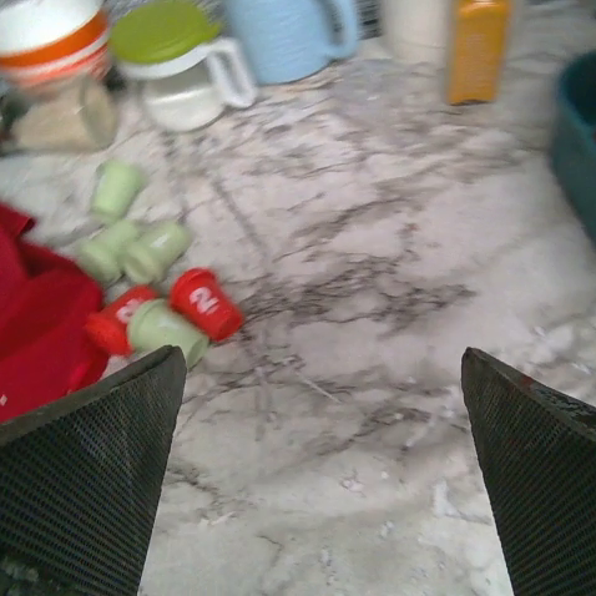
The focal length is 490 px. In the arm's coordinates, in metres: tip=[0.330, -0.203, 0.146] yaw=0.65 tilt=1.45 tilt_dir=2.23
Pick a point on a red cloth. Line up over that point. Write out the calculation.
Red cloth: pixel (11, 303)
Going straight down, the gripper lands at: (339, 471)
Gap right in the image ≈ -0.204 m
Gap up in the image ≈ 0.099 m
Image right, in the arm's axes = (cos(yaw), sin(yaw)) = (cos(0.65), sin(0.65)) = (0.796, 0.605)
Image up, in the arm's axes = (-sin(yaw), cos(yaw)) = (-0.605, 0.796)
Move = gap right × image right + gap up × image up = -0.204 × (0.796, 0.605) + 0.099 × (-0.605, 0.796) = (-0.222, -0.045) m
New position = tip + move = (0.330, -0.203) + (-0.222, -0.045) = (0.108, -0.248) m
Length of the move = √((-0.222)² + (-0.045)²) = 0.227 m
Lined up before moving (within 0.02 m)? 0.227 ≥ 0.02, so no
